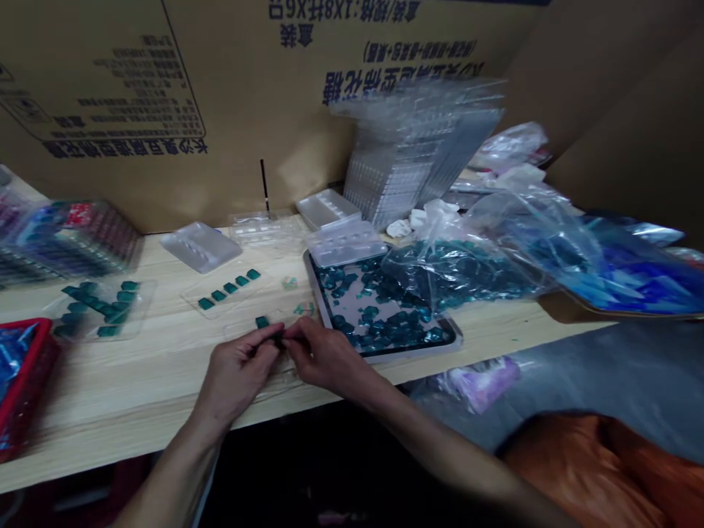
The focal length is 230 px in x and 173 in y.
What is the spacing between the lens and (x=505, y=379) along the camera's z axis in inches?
21.66

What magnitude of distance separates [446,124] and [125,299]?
66.3cm

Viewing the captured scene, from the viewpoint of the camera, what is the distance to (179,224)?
46.3 cm

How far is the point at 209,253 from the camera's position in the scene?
433 mm

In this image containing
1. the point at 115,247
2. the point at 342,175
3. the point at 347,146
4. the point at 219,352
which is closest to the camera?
the point at 219,352

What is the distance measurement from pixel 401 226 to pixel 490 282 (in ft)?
0.754

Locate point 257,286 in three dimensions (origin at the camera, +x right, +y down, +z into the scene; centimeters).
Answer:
(-18.1, 5.7, 42.1)

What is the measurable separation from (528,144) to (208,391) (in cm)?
113.4

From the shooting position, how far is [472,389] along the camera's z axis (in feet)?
1.600

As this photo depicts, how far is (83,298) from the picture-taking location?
30.0cm

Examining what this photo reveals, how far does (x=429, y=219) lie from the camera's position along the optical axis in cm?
55.2

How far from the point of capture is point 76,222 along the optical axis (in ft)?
1.011

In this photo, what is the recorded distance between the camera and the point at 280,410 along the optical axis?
283 mm

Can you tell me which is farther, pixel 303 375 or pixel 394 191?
pixel 394 191

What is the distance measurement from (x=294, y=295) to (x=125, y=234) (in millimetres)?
390

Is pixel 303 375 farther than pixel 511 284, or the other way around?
pixel 511 284

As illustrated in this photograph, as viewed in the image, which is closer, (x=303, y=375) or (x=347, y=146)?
(x=303, y=375)

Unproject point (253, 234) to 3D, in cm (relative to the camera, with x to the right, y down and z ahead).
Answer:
(-21.1, -8.5, 46.9)

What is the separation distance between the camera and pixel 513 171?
0.822 m

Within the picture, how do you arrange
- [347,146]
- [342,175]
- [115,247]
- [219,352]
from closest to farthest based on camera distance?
[219,352] < [115,247] < [347,146] < [342,175]

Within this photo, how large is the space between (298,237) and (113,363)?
42.8 centimetres

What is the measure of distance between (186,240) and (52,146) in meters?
0.260

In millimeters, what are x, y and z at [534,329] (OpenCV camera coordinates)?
(294, 144, 460)
